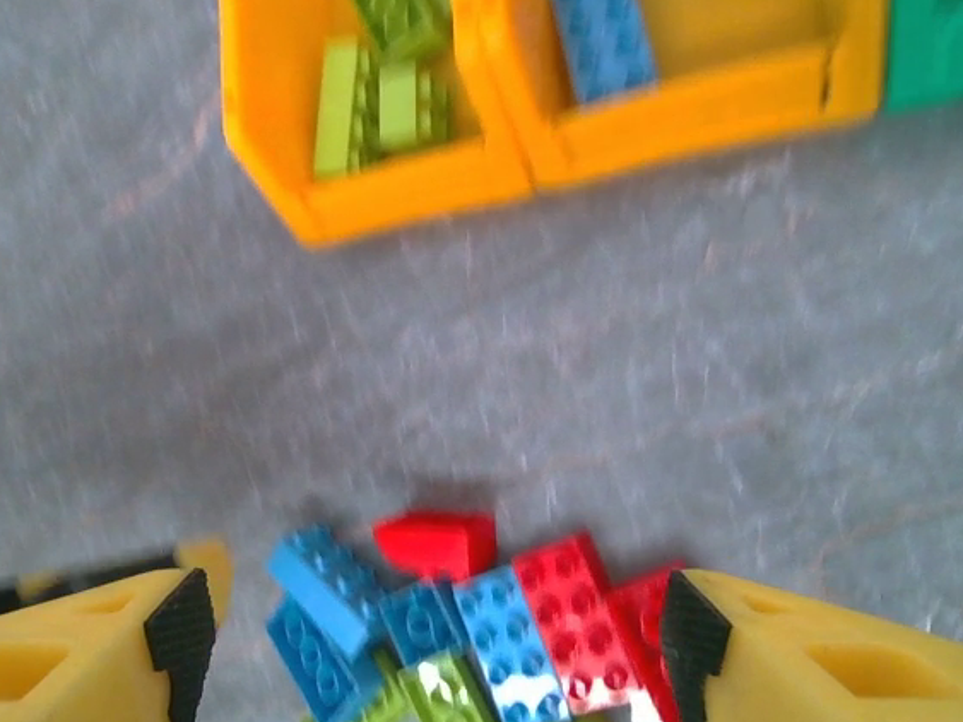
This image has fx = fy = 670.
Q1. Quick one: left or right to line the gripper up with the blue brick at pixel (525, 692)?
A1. Right

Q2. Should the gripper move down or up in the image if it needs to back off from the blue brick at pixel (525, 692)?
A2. Up

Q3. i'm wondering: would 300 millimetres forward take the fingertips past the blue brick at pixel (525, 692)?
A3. Yes

